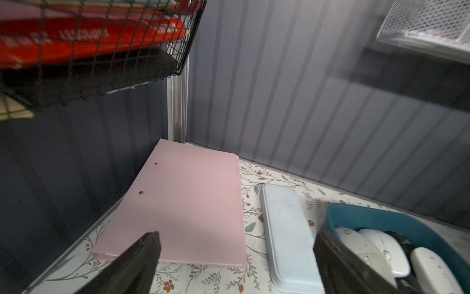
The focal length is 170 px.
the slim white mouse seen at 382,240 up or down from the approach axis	down
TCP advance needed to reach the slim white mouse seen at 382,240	14.9 centimeters
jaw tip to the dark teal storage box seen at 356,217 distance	39.6 centimeters
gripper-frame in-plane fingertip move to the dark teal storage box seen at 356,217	27.1 centimeters to the right, then 21.0 centimeters down
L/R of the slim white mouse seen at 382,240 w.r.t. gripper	right
